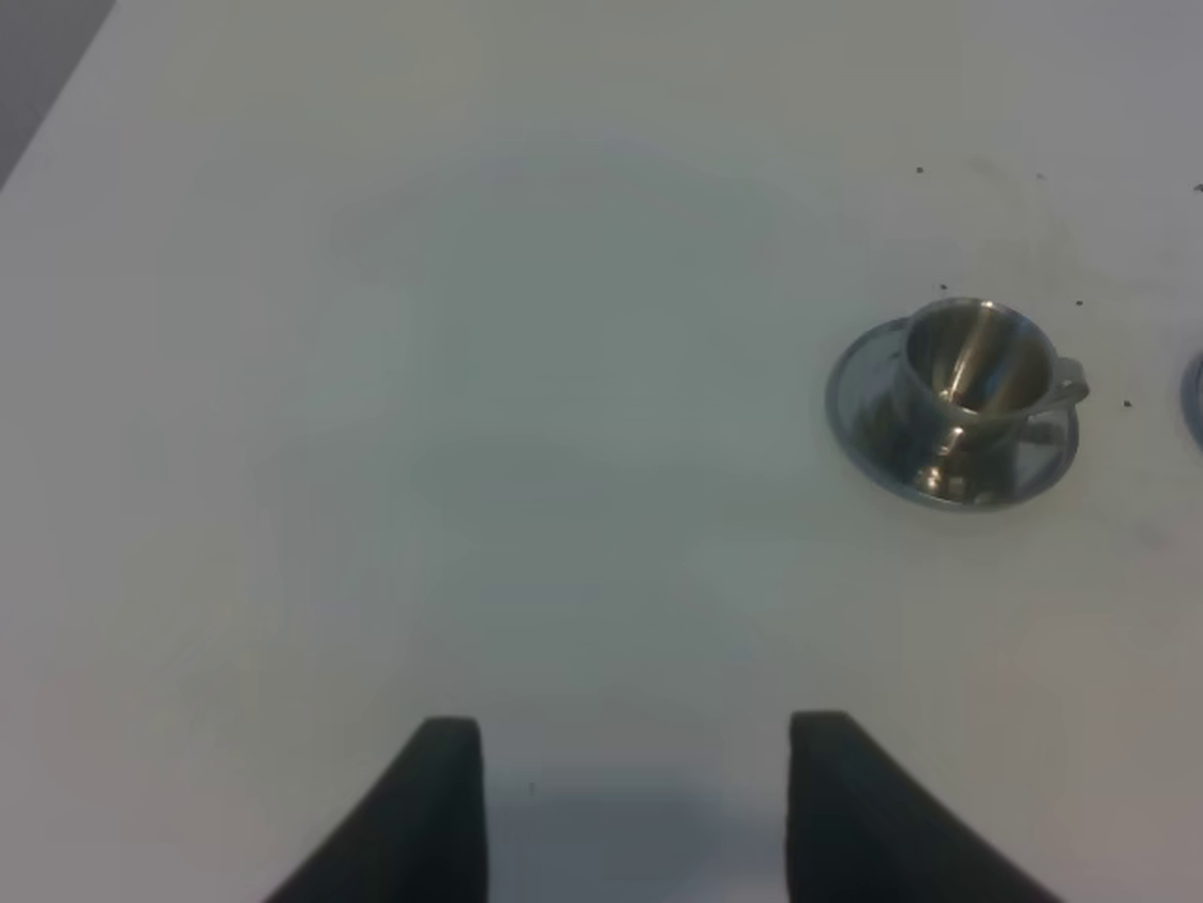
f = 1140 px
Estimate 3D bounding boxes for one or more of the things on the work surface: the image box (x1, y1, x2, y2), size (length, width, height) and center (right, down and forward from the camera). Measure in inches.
1. metal saucer: [827, 320, 1079, 510]; [3.5, 2.4, 0.8]; [4.8, -0.3, 16.5] in

